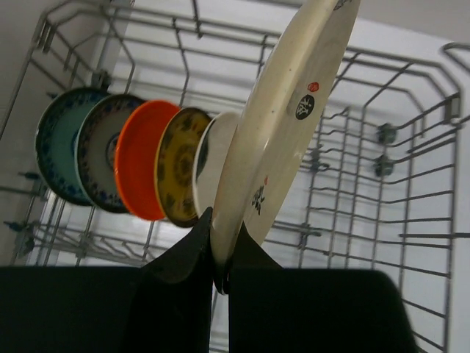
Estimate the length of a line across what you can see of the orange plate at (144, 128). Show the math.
True size ≈ 13.2 cm
Edges: (135, 215), (151, 100)
Size in pixels = √((151 − 135)² + (215 − 100)²) = 116 px
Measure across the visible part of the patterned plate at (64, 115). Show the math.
True size ≈ 12.6 cm
Edges: (58, 195), (76, 88)
Size in pixels = √((76 − 58)² + (195 − 88)²) = 109 px
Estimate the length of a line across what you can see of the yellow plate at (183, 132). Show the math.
True size ≈ 13.5 cm
Edges: (172, 222), (187, 108)
Size in pixels = √((187 − 172)² + (222 − 108)²) = 115 px
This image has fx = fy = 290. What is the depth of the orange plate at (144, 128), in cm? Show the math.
Distance = focal length × true size / size in pixels = 290 × 13.2 / 116 = 33.0 cm
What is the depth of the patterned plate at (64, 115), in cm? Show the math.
Distance = focal length × true size / size in pixels = 290 × 12.6 / 109 = 33.5 cm
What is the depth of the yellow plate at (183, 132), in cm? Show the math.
Distance = focal length × true size / size in pixels = 290 × 13.5 / 115 = 34.0 cm
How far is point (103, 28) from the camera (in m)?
0.47
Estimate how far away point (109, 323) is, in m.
0.03
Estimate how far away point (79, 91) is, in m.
0.34
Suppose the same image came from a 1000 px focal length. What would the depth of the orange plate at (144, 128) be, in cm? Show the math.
Distance = focal length × true size / size in pixels = 1000 × 13.2 / 116 = 113.8 cm
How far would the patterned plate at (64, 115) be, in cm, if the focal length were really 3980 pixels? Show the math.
Distance = focal length × true size / size in pixels = 3980 × 12.6 / 109 = 460.1 cm
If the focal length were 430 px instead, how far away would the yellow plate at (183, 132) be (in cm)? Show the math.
Distance = focal length × true size / size in pixels = 430 × 13.5 / 115 = 50.5 cm
